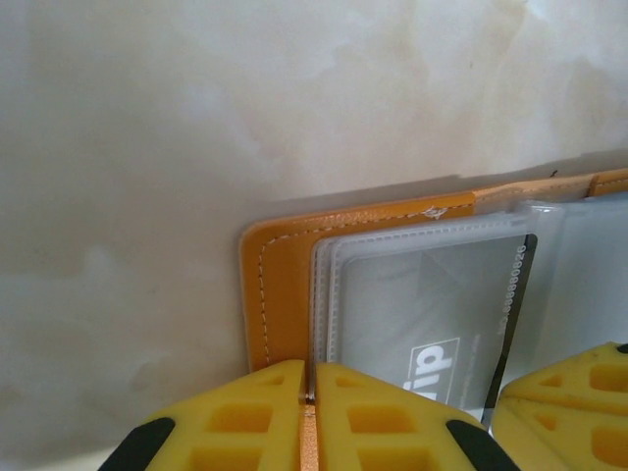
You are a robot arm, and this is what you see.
measured depth of the surface at (595, 388) (millimeters): 107
the surface at (547, 161) distance from lens (millimeters): 107
the surface at (584, 29) range from camera (millimeters): 95
the surface at (258, 62) distance from viewpoint (millimeters): 67
farther of the surface at (77, 203) and the surface at (599, 122): surface at (599, 122)
